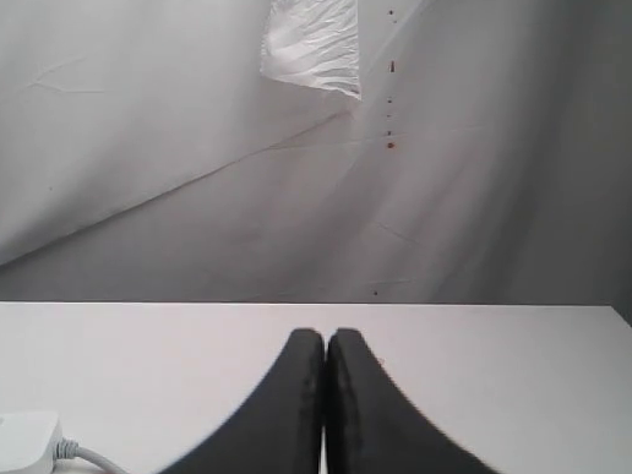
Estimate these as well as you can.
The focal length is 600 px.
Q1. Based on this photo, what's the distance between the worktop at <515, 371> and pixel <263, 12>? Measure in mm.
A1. The distance is about 586mm.

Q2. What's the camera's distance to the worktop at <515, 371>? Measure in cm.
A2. The worktop at <515, 371> sits about 57.8cm away.

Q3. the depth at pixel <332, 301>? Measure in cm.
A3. The depth is 100.7cm.

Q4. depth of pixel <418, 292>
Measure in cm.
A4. Pixel <418, 292> sits about 100.1cm away.

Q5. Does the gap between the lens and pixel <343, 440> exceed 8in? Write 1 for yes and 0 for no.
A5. 0

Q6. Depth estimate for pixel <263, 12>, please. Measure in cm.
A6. Its depth is about 85.5cm.

